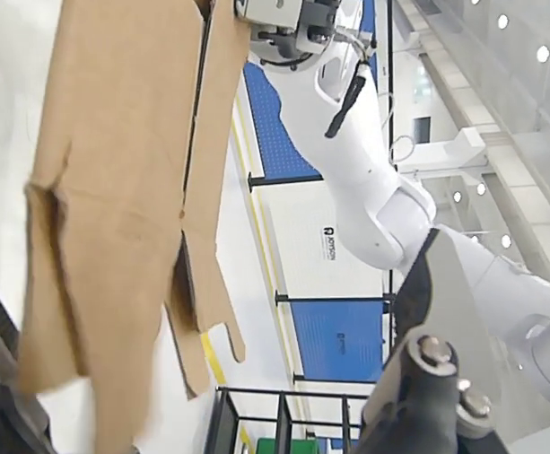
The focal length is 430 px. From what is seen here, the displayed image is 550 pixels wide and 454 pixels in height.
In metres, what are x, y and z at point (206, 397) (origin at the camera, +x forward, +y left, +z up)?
(2.337, 0.370, -0.932)

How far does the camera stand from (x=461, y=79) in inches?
253.62

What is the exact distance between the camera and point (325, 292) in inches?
163.30

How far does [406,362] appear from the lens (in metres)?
0.09

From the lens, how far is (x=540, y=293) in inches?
22.07

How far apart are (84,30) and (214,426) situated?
257.5cm

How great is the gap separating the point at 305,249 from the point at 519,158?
3468mm

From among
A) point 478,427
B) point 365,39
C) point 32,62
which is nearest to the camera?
point 478,427

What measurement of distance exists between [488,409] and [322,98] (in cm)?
32.4

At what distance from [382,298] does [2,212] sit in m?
4.07

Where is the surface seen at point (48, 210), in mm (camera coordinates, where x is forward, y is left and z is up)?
(75, 42, 3)

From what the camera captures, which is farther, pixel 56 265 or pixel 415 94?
pixel 415 94

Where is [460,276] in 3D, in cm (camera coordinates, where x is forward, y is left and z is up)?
(11.0, -4.4, -1.2)

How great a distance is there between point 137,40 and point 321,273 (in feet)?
13.07

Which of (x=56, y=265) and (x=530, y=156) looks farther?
(x=530, y=156)

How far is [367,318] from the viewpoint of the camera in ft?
13.53

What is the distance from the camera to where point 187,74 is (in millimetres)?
141

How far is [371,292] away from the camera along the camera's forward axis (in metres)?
4.08

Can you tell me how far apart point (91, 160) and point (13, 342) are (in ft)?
0.13

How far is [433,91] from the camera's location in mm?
6392

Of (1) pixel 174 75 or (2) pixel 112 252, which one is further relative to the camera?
(1) pixel 174 75

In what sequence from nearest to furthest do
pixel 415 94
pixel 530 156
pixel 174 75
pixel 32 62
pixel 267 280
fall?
pixel 174 75
pixel 32 62
pixel 267 280
pixel 530 156
pixel 415 94

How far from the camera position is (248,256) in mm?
3433
